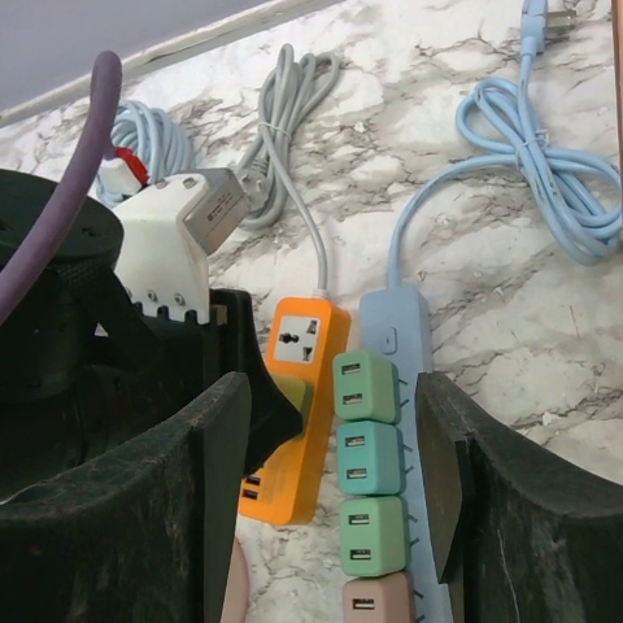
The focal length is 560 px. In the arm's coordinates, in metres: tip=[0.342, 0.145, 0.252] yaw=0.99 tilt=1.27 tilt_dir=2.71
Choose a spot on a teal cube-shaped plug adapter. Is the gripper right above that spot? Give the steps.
Teal cube-shaped plug adapter: at (365, 373)
Spot straight below the gripper: (512, 463)
Offset right in the image ~ -0.065 m
Offset up in the image ~ 0.048 m
Image right, in the arm's axes = (cos(yaw), sin(yaw)) = (cos(0.99), sin(0.99)) = (0.549, 0.836)
Image up, in the arm's axes = (-sin(yaw), cos(yaw)) = (-0.836, 0.549)
Move = offset right * image right + offset up * image up = -0.065 * (0.549, 0.836) + 0.048 * (-0.836, 0.549) = (-0.076, -0.028) m
Target = tip + move = (0.342, 0.145) + (-0.076, -0.028) = (0.266, 0.117) m
Length of the move = sqrt((-0.076)**2 + (-0.028)**2) = 0.081 m
Lined up (within 0.02 m)? 0.081 >= 0.02, so no
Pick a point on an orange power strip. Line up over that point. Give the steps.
Orange power strip: at (308, 340)
Spot straight below the gripper: (512, 463)
Offset right in the image ~ -0.129 m
Offset up in the image ~ 0.089 m
Image right, in the arm's axes = (cos(yaw), sin(yaw)) = (cos(0.99), sin(0.99)) = (0.549, 0.836)
Image up, in the arm's axes = (-sin(yaw), cos(yaw)) = (-0.836, 0.549)
Move = offset right * image right + offset up * image up = -0.129 * (0.549, 0.836) + 0.089 * (-0.836, 0.549) = (-0.145, -0.059) m
Target = tip + move = (0.342, 0.145) + (-0.145, -0.059) = (0.197, 0.086) m
Length of the move = sqrt((-0.145)**2 + (-0.059)**2) = 0.157 m
Lined up already (within 0.02 m)? 0.157 >= 0.02, so no
